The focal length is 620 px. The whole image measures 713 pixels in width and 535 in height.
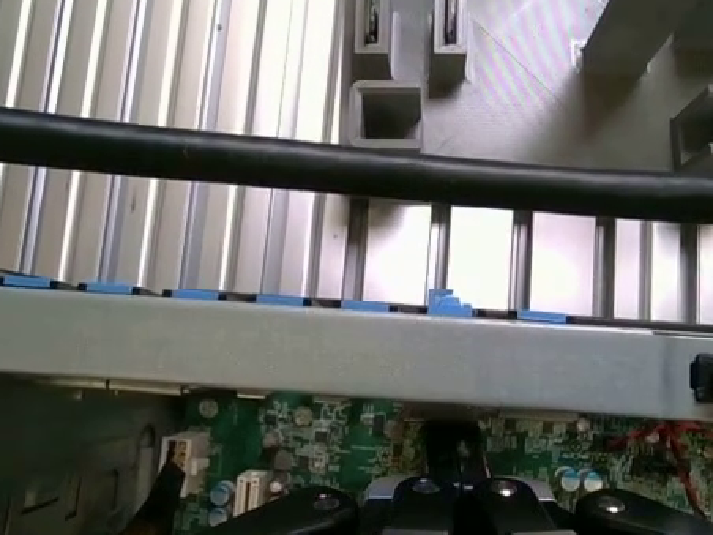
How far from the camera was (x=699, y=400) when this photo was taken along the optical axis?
0.367ft

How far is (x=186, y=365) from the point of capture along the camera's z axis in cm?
12.1

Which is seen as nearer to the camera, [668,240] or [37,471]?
[37,471]

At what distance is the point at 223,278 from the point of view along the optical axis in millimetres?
299

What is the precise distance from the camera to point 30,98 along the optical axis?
1.057 ft

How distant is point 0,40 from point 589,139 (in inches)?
11.74

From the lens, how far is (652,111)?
0.944ft

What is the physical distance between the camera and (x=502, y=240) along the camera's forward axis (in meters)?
0.291

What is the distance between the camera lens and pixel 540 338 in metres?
0.116

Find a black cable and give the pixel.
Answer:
(406, 174)

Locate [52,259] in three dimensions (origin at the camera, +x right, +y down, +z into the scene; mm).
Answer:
(-145, -4, 308)

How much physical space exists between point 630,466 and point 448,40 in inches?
7.97

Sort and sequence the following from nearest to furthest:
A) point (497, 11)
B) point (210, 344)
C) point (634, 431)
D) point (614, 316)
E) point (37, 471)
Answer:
1. point (210, 344)
2. point (37, 471)
3. point (634, 431)
4. point (614, 316)
5. point (497, 11)

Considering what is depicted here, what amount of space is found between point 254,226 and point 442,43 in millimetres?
121

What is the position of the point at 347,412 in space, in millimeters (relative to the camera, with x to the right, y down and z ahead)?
(-3, 63, 267)

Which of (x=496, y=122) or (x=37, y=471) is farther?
(x=496, y=122)

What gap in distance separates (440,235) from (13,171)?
214mm

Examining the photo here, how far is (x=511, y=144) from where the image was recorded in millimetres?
291
